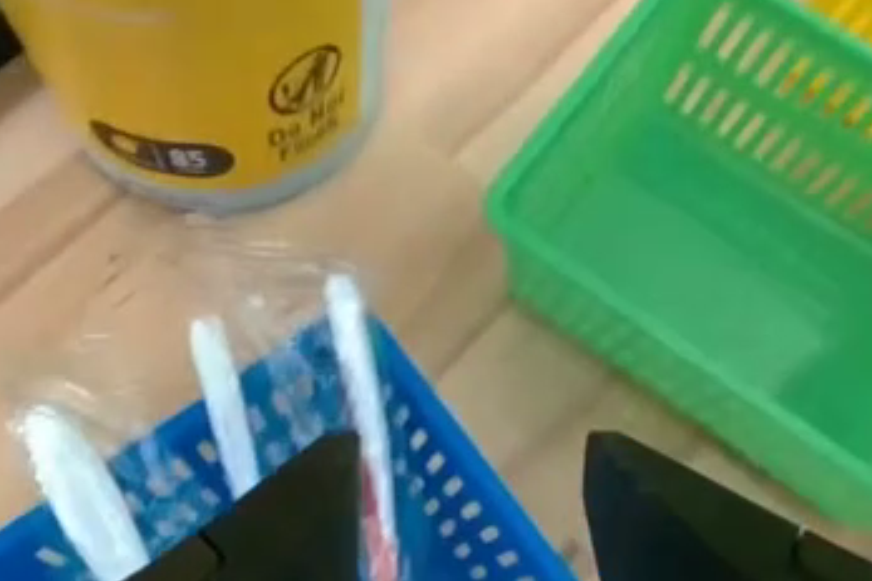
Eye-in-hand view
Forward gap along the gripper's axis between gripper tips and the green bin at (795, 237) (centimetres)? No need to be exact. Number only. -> 17
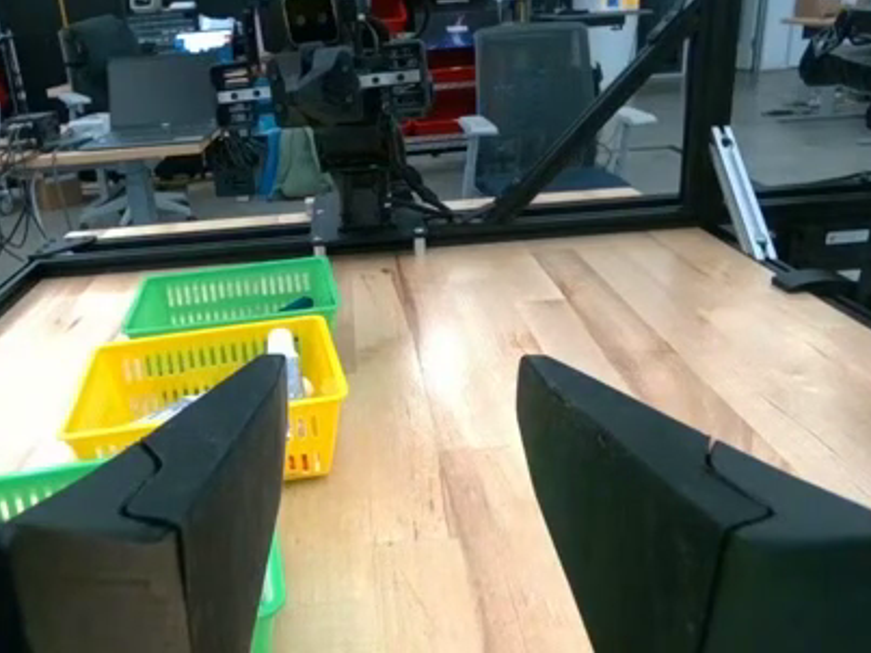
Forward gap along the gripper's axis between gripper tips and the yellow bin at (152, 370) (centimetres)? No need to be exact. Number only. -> 31
